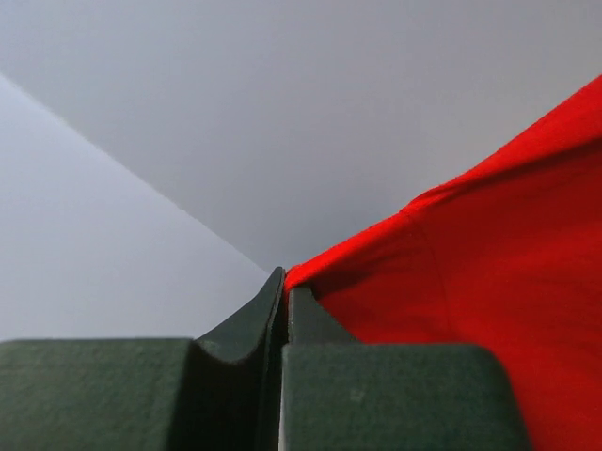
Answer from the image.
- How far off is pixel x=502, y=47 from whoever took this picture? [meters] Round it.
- I'd estimate 0.49 meters.
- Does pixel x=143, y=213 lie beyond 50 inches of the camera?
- No.
